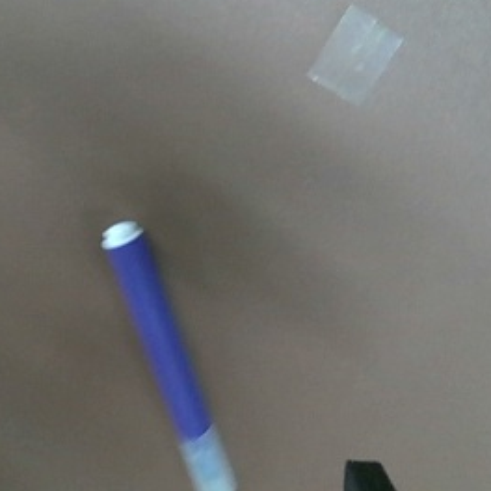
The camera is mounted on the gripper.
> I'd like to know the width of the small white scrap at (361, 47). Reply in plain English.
Around 2.3 cm across.
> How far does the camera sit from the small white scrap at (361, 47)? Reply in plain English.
26.4 cm from the camera.
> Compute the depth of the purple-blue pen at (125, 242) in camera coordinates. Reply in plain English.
Maybe 28.7 cm.
